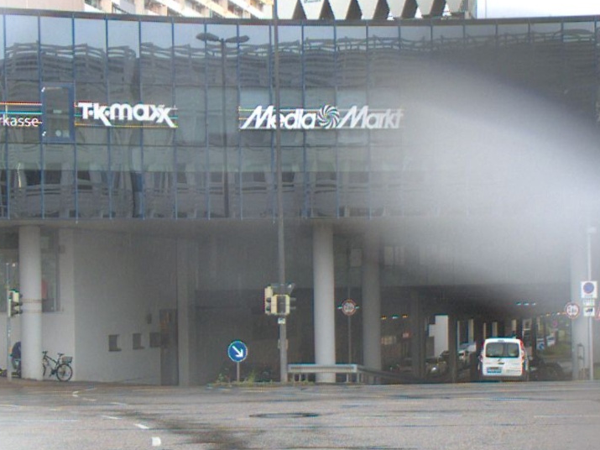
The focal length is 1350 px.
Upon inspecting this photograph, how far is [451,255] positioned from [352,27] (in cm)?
1359

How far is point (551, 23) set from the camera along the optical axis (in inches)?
2006

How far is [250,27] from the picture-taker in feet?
164

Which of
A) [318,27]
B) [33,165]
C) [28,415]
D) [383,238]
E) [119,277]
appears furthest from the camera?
[383,238]

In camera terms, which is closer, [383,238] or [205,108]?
[205,108]

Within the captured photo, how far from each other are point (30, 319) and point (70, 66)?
9058 mm

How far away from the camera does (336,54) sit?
165 feet

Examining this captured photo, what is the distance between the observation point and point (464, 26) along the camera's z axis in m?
50.9

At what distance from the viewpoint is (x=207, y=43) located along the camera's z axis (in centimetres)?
4935

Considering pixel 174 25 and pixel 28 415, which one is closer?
pixel 28 415

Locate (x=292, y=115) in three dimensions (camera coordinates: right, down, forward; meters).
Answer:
(-0.29, -3.78, 49.59)

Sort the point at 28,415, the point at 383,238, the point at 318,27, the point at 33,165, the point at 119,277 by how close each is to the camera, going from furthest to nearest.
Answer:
the point at 383,238
the point at 119,277
the point at 318,27
the point at 33,165
the point at 28,415

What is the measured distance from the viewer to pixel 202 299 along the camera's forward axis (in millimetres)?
66706

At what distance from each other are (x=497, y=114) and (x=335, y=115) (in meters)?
6.04

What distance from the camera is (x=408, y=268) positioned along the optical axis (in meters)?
60.8

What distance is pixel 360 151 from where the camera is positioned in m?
50.4

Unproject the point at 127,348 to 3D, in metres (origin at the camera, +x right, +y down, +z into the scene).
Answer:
(-7.33, 4.97, 57.05)

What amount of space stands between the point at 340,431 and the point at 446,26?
114ft

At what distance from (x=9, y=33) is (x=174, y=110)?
627cm

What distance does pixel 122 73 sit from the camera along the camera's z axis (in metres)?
48.4

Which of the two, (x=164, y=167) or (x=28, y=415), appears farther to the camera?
(x=164, y=167)

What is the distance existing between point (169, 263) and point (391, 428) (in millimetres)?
44158

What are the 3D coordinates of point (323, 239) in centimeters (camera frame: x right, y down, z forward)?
(92, 55, 5300)
